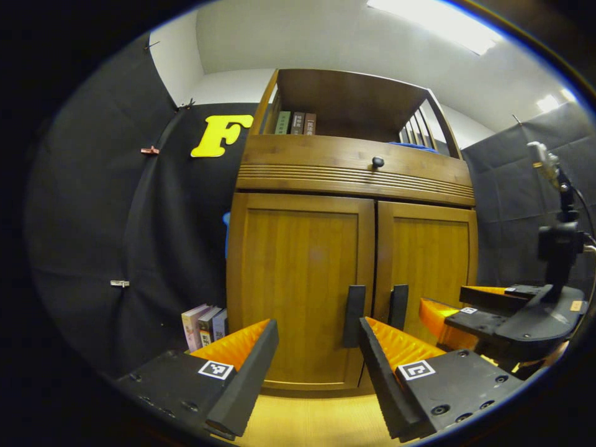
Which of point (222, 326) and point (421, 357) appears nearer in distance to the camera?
point (421, 357)

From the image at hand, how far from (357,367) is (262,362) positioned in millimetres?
361

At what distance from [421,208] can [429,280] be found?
168mm

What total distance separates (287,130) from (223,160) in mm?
357

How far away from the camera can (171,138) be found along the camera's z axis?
2.712 feet

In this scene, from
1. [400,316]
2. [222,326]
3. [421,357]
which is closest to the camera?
[421,357]

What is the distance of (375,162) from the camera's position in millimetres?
354

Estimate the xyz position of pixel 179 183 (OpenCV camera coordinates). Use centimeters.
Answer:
(-55.0, -20.9, 78.6)

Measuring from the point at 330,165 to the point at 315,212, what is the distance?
11.5 centimetres

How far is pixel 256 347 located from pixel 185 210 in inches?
32.65

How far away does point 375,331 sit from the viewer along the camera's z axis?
4.50 inches

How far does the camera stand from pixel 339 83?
0.55 metres

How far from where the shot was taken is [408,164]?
37.7cm

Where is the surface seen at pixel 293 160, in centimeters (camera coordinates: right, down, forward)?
(-1.1, -14.5, 38.4)

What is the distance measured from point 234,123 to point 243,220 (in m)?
0.82

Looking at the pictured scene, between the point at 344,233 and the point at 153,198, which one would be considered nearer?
the point at 344,233

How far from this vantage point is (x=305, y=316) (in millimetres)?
331

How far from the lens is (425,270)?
325mm

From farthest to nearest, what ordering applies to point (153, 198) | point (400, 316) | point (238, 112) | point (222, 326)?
point (238, 112) → point (153, 198) → point (222, 326) → point (400, 316)

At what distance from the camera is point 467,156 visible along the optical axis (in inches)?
38.40

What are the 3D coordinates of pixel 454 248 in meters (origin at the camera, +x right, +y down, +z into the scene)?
(0.336, 0.060, 0.328)

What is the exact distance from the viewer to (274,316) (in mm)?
330

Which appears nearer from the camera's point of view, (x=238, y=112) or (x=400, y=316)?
(x=400, y=316)
